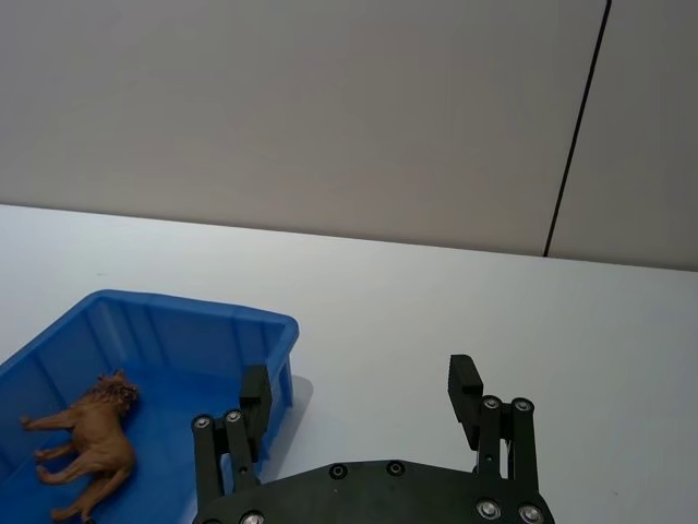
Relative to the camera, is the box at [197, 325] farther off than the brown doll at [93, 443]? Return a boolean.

true

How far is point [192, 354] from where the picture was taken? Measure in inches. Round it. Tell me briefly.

Measured from the camera, point [192, 354] is 14 in away.

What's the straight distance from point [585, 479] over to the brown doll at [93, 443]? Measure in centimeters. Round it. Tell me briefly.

The vector from point [585, 479] to the brown doll at [93, 443] has a length of 33 cm.

